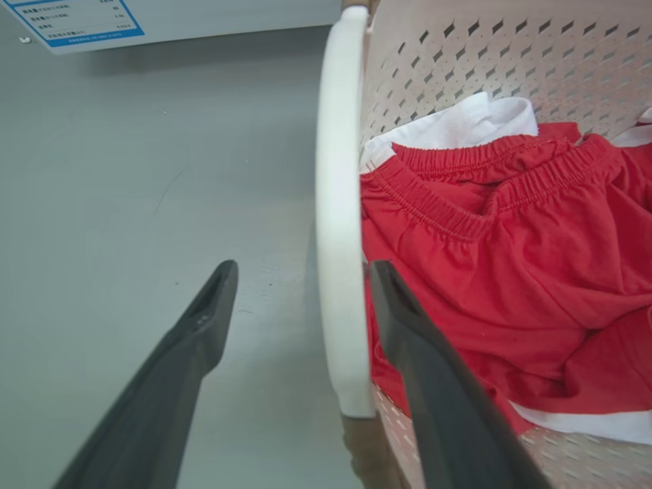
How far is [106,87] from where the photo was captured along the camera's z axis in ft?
0.809

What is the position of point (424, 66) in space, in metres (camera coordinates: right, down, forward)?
(0.051, -0.092, 0.176)

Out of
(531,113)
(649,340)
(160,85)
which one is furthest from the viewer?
(160,85)

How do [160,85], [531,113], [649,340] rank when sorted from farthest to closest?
1. [160,85]
2. [531,113]
3. [649,340]

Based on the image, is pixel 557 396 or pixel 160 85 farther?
pixel 160 85

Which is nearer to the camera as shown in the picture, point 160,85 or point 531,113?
point 531,113

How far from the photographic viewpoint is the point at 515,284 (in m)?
0.185

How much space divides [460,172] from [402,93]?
0.058 metres

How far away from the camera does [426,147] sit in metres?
0.209

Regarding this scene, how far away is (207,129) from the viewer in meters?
0.252

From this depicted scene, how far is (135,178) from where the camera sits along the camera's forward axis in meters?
0.242

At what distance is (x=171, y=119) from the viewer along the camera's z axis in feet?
0.819

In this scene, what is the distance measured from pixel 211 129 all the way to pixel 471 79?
17.9 centimetres

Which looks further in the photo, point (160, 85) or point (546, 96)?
point (160, 85)

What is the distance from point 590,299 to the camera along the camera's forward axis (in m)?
0.178

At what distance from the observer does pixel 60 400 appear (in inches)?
8.34

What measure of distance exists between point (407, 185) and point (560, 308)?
0.105 metres

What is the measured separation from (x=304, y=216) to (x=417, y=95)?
0.354 feet

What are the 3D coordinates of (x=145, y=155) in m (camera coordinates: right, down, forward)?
(-0.138, -0.068, 0.245)

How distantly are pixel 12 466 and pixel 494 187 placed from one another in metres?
0.373

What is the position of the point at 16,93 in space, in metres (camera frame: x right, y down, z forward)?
(-0.242, -0.120, 0.238)

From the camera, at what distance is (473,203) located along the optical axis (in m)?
0.196

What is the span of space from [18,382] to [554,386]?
13.89 inches
